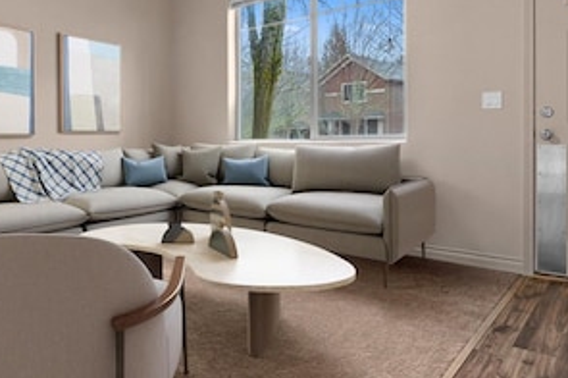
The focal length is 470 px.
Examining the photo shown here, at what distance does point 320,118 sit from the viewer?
14.7 ft

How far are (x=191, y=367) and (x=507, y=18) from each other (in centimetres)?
299

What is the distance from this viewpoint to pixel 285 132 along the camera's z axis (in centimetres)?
471

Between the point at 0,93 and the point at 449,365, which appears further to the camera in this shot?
the point at 0,93

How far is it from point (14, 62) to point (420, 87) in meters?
3.36

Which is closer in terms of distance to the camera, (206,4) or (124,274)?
(124,274)

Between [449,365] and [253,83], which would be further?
[253,83]

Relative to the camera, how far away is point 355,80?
421 centimetres

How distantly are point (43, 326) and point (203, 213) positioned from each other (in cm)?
282

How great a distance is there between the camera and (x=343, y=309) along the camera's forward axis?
277cm

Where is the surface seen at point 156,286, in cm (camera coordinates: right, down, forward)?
(-36, 26, 132)

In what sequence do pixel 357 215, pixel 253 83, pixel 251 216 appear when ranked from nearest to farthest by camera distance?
1. pixel 357 215
2. pixel 251 216
3. pixel 253 83

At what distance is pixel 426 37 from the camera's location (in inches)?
145

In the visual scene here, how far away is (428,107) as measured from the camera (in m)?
3.74

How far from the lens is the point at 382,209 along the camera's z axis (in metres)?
3.15

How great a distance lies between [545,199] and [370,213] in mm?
1177

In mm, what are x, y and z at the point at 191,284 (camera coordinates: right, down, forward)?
(-619, 596, 3106)

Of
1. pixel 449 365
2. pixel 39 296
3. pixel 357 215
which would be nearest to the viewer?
pixel 39 296

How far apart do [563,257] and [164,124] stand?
3794mm

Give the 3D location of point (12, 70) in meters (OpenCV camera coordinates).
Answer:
(-2.34, -1.01, 3.68)

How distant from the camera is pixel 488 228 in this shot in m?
3.60

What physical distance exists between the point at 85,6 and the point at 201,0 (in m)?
1.28

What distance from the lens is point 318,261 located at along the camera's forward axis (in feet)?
7.16
